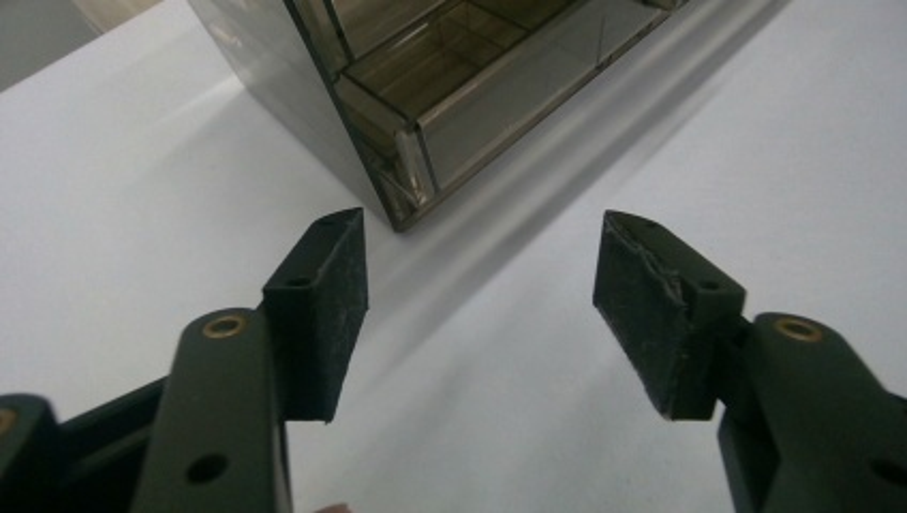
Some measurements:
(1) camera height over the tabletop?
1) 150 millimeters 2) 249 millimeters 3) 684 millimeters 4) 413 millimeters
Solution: 1
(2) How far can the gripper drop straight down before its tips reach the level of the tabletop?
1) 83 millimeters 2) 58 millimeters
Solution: 2
